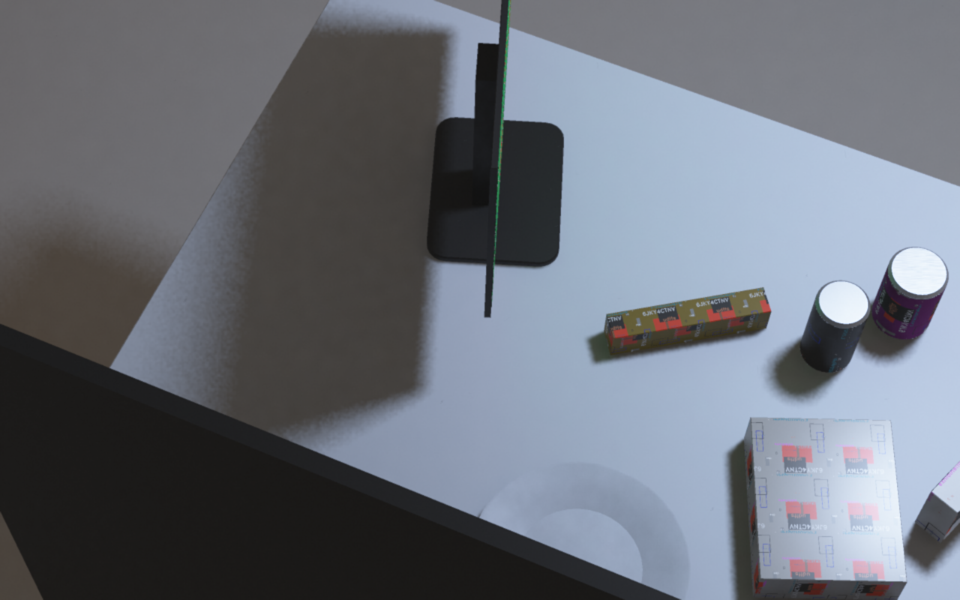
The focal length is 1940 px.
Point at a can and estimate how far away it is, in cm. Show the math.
Location: (835, 325)
Edges: (808, 317), (860, 335)
Span in the image = sqrt((860 - 808)^2 + (335 - 317)^2) = 55 px
Actual span ≈ 6.5 cm
Depth = focal length * actual span / span in the image = 1940 * 6.5 / 55 = 229.3 cm
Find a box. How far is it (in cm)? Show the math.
Location: (823, 509)
Edges: (748, 512), (898, 504)
Span in the image = sqrt((898 - 748)^2 + (512 - 504)^2) = 150 px
Actual span ≈ 17.4 cm
Depth = focal length * actual span / span in the image = 1940 * 17.4 / 150 = 225.0 cm
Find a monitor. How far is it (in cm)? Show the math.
Location: (519, 180)
Edges: (433, 155), (562, 162)
Span in the image = sqrt((562 - 433)^2 + (162 - 155)^2) = 129 px
Actual span ≈ 16.9 cm
Depth = focal length * actual span / span in the image = 1940 * 16.9 / 129 = 254.2 cm
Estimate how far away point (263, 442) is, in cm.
176.7
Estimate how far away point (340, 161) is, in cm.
254.7
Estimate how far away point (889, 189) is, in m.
2.542
